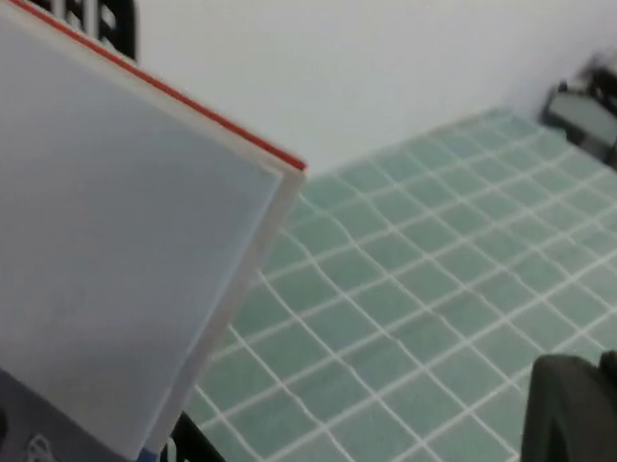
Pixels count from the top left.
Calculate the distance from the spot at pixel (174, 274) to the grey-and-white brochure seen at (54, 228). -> approx. 4.3 centimetres
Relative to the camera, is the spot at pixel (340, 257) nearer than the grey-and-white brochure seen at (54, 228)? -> nope
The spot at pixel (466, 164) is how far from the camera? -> approx. 85.2 centimetres
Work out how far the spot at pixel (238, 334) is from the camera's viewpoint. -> approx. 56.9 centimetres
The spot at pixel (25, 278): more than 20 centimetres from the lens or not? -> yep
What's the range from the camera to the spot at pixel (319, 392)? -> approx. 54.3 centimetres
